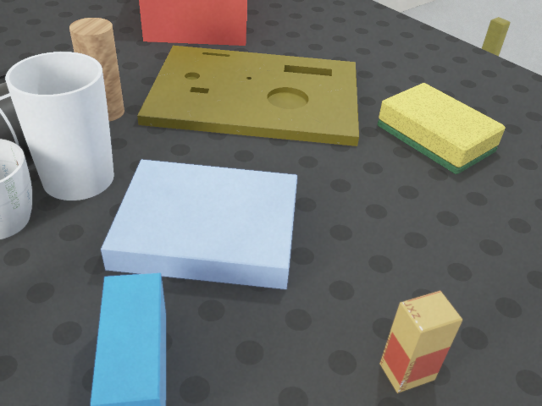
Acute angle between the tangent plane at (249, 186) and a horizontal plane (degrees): 0°
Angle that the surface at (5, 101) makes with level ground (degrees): 27°
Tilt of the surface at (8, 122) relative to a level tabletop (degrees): 57°
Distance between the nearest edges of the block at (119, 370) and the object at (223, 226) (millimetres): 28 millimetres
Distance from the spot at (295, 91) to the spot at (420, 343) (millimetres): 301 millimetres
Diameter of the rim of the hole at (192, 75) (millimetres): 14 millimetres
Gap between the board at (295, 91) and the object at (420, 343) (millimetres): 197 millimetres
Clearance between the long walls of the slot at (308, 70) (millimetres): 14 millimetres
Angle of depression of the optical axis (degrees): 41°
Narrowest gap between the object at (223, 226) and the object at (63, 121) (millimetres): 21 millimetres
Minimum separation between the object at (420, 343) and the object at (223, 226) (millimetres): 71 millimetres
